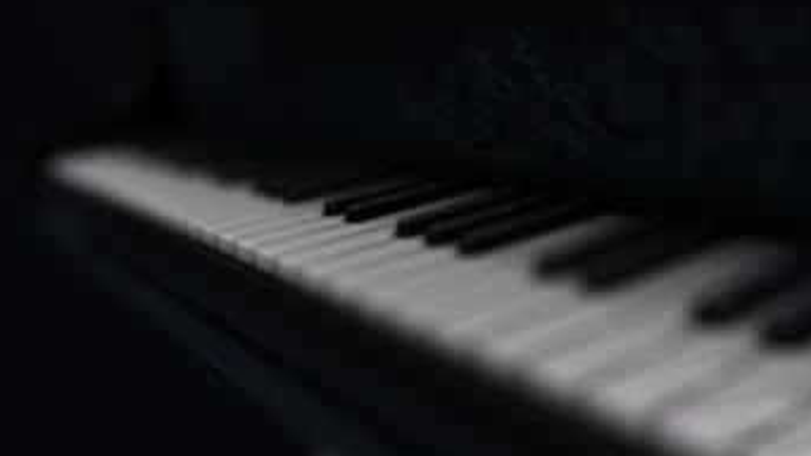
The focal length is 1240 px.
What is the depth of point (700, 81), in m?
0.704
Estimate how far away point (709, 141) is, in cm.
70.3
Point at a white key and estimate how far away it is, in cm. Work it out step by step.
Pixel: (626, 319)
Edge pixels: (519, 369), (771, 248)
Size in pixels = √((771 − 519)² + (369 − 248)²) = 280 px
Real size ≈ 13.0 cm
Depth = focal length × real size / size in pixels = 1240 × 13.0 / 280 = 57.6 cm
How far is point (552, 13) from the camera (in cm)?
81.6
